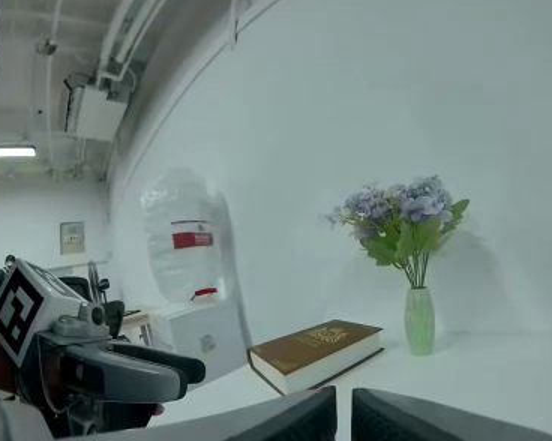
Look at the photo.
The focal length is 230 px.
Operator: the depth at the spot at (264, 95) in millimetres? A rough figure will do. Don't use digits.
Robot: Nine hundred eleven millimetres.
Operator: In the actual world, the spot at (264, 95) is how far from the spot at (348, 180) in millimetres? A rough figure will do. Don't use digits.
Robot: Five hundred sixty millimetres.
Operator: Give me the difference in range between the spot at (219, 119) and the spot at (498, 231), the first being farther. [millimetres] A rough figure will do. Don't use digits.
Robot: Eight hundred fifty millimetres.
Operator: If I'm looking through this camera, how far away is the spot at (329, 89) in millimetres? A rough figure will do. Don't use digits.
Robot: Six hundred seventy-six millimetres.
